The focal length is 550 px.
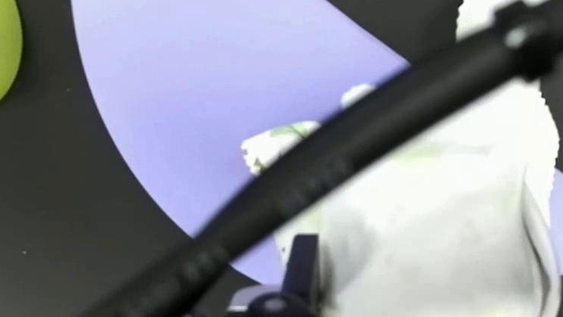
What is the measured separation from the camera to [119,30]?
0.24 m

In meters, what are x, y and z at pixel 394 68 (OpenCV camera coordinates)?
(0.045, -0.036, 0.220)

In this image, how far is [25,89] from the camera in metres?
0.26

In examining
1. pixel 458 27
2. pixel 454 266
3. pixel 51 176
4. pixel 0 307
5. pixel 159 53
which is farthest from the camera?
pixel 0 307

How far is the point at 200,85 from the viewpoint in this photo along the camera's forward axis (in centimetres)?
24.1

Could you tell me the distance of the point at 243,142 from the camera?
0.24 metres

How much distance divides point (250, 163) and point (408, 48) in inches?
3.16

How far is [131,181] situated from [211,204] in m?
0.04

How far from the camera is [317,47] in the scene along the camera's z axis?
0.741ft

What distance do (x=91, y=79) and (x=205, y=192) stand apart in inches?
2.65

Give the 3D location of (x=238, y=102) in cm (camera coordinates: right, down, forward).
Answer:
(-1.7, -2.3, 23.9)

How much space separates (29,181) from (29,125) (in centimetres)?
2.6

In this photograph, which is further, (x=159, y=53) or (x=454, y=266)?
(x=159, y=53)

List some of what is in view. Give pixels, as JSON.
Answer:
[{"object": "cable", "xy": [321, 169]}]

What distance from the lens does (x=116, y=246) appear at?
0.896 feet

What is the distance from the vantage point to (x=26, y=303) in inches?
11.56

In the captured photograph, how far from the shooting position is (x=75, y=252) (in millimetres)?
279

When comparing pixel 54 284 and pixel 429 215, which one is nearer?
pixel 429 215
